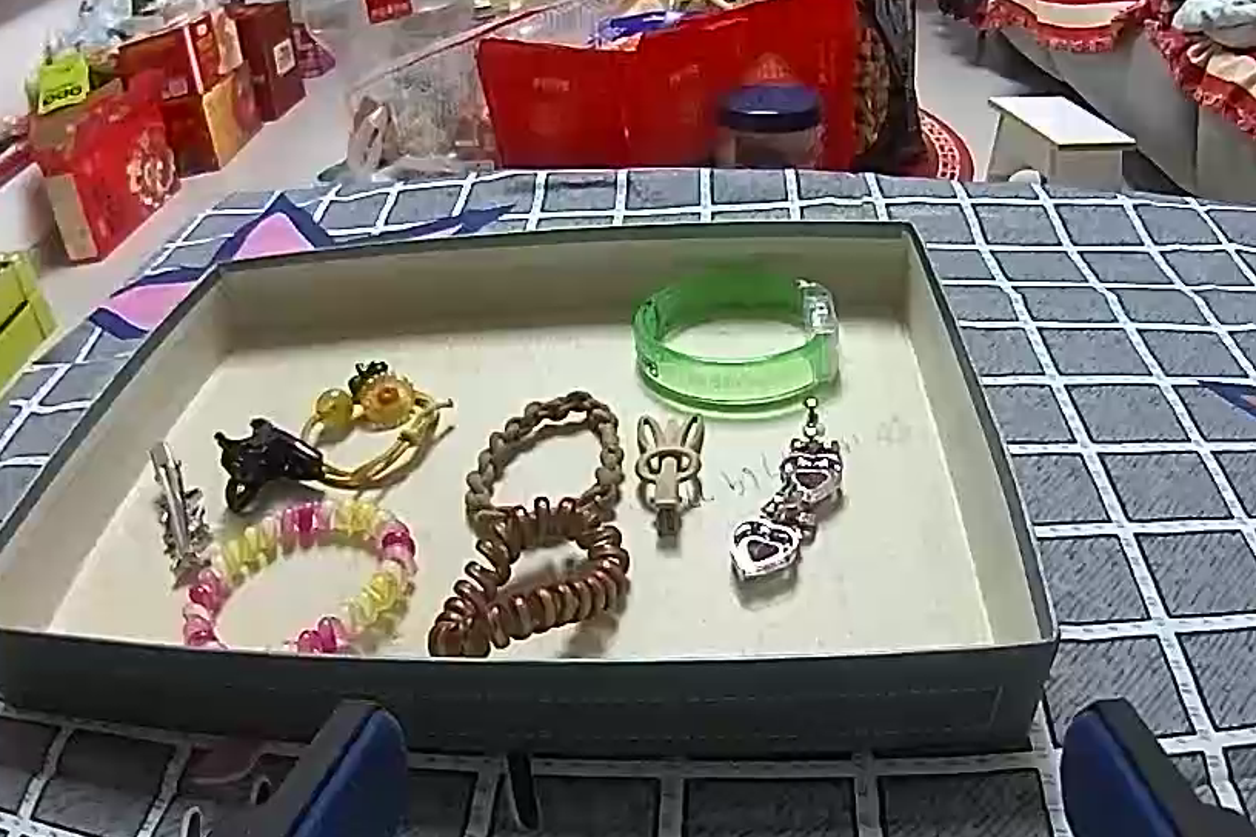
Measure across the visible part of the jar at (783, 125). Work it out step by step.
True size ≈ 8.6 cm
Edges: (718, 124), (821, 126)
Size in the image = √((821 − 718)² + (126 − 124)²) = 103 px
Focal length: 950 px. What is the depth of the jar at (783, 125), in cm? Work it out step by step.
Depth = focal length × true size ÷ size in the image = 950 × 8.6 ÷ 103 = 79.3 cm
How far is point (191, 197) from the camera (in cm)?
211.9
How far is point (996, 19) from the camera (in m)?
2.28
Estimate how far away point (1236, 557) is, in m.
0.25
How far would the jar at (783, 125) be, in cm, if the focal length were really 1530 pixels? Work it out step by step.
Depth = focal length × true size ÷ size in the image = 1530 × 8.6 ÷ 103 = 127.7 cm
